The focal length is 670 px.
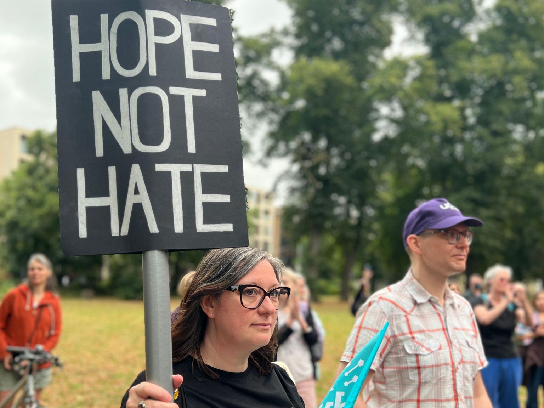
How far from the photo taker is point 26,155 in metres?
76.4

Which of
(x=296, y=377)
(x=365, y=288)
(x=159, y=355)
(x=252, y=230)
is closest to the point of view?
(x=159, y=355)

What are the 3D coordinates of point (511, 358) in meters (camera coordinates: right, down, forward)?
(2.58, 1.66, 7.29)

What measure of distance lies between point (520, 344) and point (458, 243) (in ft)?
24.8

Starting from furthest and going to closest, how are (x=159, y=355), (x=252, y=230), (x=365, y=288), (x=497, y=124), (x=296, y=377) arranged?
(x=252, y=230) > (x=497, y=124) > (x=365, y=288) > (x=296, y=377) > (x=159, y=355)

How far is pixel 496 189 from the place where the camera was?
3364cm

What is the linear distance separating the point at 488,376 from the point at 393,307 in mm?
4502

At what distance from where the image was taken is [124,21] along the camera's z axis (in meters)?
2.00

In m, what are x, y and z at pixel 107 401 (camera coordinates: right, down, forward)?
(-2.53, 3.04, 10.31)

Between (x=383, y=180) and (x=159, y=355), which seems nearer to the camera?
(x=159, y=355)

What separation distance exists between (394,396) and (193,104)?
188 cm

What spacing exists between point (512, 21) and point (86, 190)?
120 ft

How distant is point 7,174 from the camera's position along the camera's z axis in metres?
75.9

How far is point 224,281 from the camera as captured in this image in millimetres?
2255

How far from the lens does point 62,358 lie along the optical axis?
14786mm

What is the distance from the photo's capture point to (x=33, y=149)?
5168 centimetres

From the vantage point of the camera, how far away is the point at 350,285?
46135 millimetres

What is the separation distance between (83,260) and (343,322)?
85.1ft

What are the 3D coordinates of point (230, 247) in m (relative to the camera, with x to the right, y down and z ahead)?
(-0.12, 0.13, 1.98)

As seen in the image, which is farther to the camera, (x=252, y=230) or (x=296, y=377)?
(x=252, y=230)

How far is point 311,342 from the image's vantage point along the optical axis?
6.81 metres

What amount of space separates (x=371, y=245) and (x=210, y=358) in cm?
3886
